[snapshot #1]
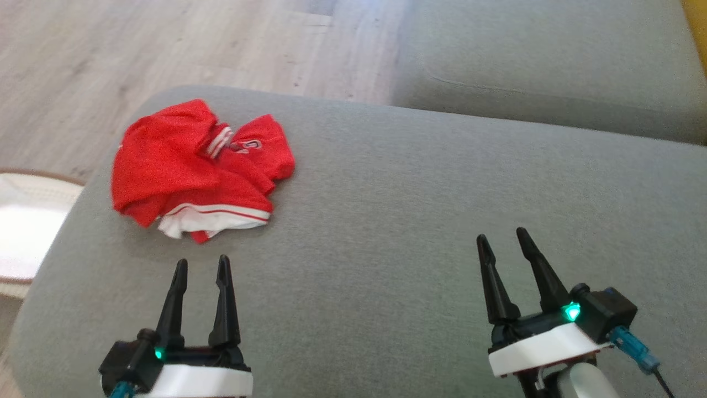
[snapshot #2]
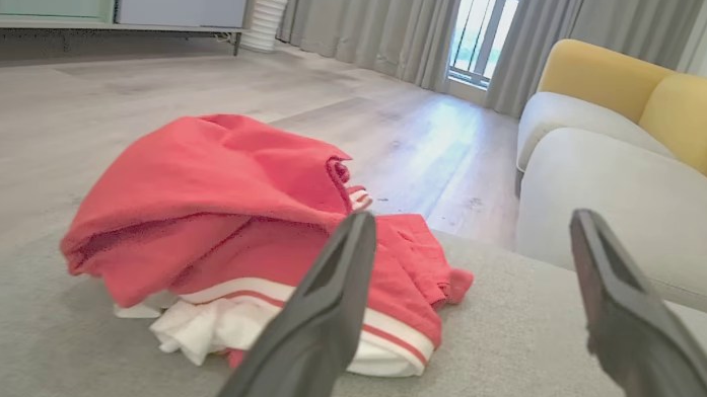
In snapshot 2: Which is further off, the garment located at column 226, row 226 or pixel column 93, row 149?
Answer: pixel column 93, row 149
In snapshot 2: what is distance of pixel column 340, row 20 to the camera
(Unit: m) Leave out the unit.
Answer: 3.83
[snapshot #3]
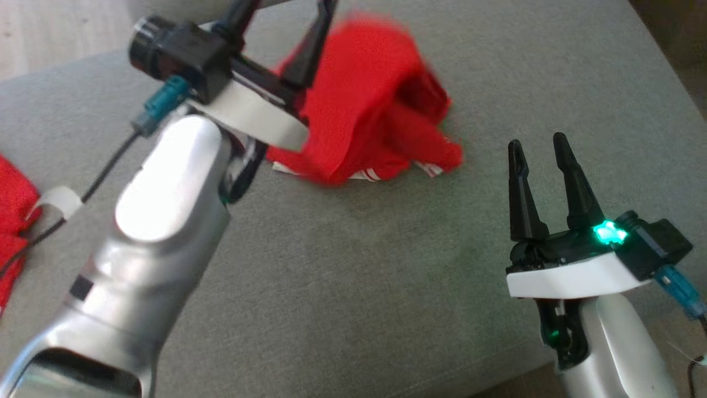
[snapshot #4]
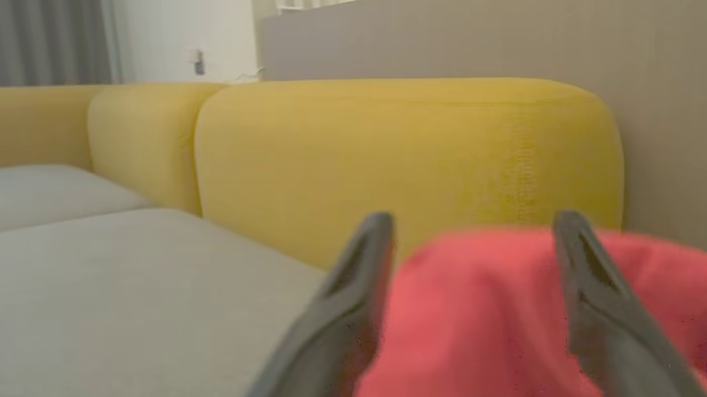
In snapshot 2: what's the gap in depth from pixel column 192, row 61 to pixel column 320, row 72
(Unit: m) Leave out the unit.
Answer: 0.59
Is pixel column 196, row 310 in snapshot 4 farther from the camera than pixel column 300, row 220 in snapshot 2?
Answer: yes
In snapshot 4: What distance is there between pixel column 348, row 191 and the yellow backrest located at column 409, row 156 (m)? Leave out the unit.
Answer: 0.18
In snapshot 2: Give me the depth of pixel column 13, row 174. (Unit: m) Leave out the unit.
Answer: 1.24
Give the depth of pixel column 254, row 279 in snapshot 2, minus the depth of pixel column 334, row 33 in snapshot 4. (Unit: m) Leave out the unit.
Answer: -1.12
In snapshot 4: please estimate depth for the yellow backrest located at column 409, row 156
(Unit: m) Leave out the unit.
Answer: 0.76
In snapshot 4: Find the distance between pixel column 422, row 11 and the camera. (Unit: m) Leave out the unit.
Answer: 1.11
